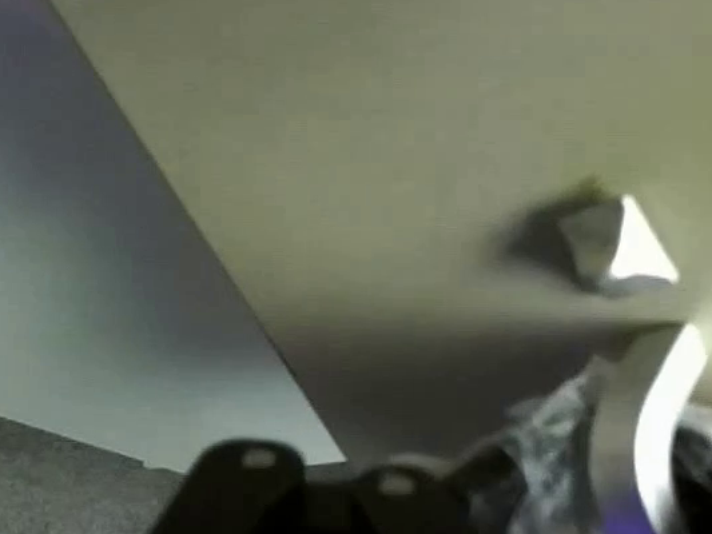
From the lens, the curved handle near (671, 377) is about 5.6in away.
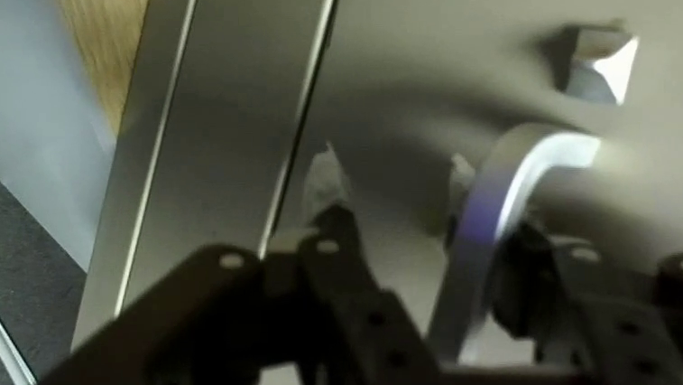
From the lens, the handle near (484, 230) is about 5.7in away.
